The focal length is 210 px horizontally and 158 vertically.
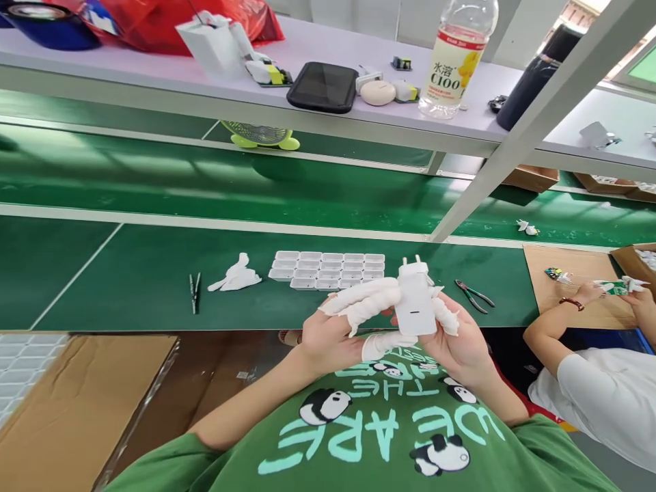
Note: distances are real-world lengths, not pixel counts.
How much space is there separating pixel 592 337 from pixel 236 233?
1.319m

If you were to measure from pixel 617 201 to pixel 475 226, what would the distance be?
96.3 cm

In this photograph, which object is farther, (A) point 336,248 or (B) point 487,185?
(A) point 336,248

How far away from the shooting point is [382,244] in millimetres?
657

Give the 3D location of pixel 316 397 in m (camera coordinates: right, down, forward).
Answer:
(-0.009, 0.192, 0.219)

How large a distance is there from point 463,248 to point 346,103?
1.941 feet

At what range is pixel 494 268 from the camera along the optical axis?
1.900 ft

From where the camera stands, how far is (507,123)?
27.7 cm

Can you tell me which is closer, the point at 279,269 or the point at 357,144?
the point at 279,269

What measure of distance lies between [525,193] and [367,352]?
1163 mm

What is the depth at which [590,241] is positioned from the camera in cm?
57.1

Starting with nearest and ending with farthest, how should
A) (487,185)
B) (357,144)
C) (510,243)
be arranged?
1. (487,185)
2. (510,243)
3. (357,144)

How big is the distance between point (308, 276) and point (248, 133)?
2.343 feet

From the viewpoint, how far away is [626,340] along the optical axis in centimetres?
47.7

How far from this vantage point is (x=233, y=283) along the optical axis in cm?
68.9

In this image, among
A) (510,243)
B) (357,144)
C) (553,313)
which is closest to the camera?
(553,313)

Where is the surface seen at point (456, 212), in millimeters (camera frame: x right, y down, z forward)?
(317, -120, 479)

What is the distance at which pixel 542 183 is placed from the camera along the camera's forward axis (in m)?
0.679

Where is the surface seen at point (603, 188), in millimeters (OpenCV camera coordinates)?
(1291, -386, 645)

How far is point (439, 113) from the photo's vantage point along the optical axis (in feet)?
1.066

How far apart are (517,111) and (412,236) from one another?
1.537ft

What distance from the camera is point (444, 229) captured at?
56.3 centimetres
